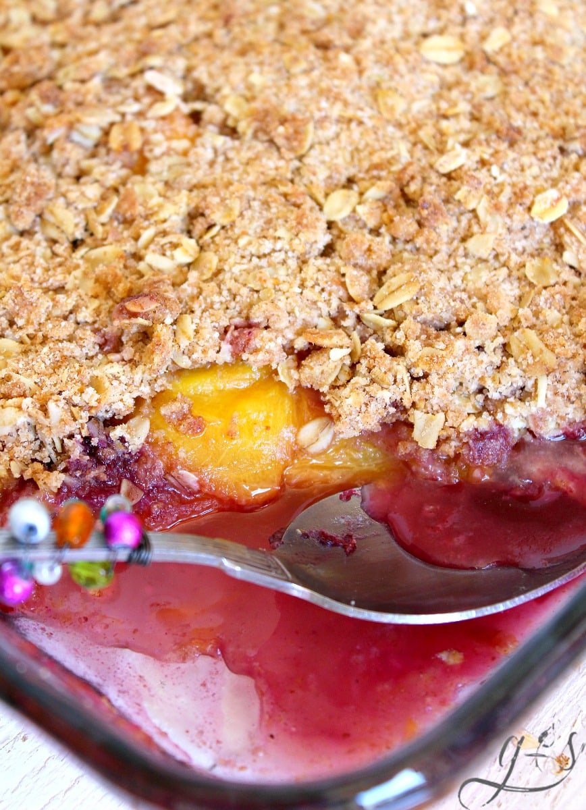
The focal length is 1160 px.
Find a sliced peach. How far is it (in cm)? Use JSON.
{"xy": [254, 436], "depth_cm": 25.9}
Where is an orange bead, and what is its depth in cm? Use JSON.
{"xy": [73, 524], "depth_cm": 20.6}
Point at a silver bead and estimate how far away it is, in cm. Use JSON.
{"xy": [28, 521], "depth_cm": 20.8}
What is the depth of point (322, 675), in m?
0.24
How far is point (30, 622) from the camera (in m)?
0.25
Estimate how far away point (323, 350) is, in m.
0.26
